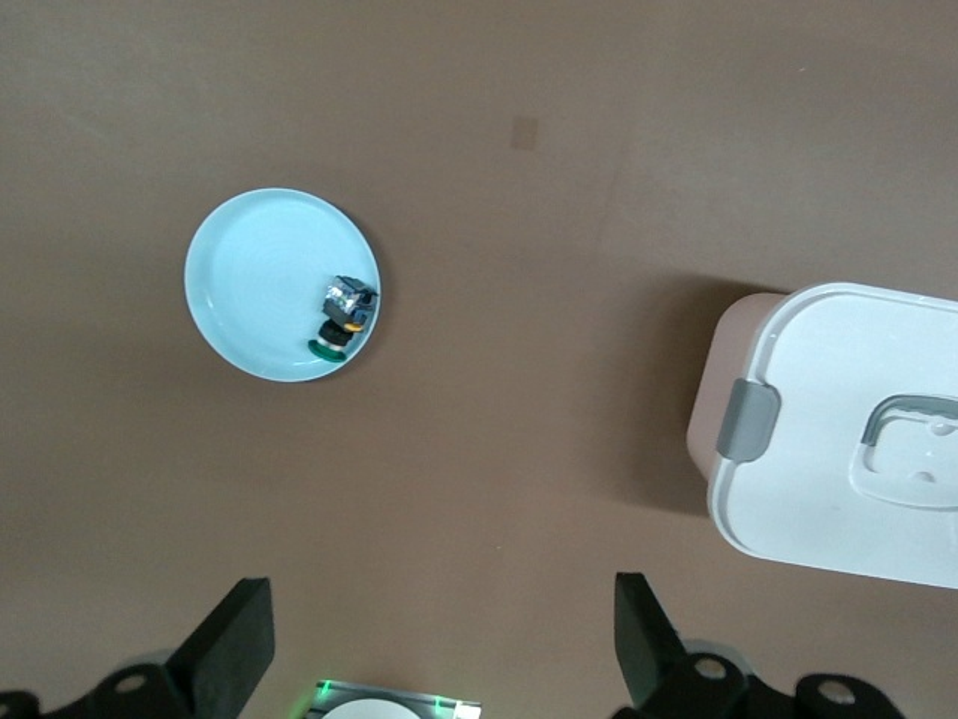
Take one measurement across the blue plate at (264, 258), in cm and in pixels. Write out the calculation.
Actual span ≈ 18.7 cm
Opposite edges: (211, 214), (352, 356)
Apparent span = sqrt((352 - 211)^2 + (356 - 214)^2) = 200 px
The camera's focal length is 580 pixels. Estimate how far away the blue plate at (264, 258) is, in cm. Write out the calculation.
Distance = focal length * actual span / apparent span = 580 * 18.7 / 200 = 54.2 cm
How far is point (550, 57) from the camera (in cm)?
53.0
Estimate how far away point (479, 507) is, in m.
0.637
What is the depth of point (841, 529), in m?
0.480
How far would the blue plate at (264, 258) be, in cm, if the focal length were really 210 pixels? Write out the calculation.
Distance = focal length * actual span / apparent span = 210 * 18.7 / 200 = 19.6 cm
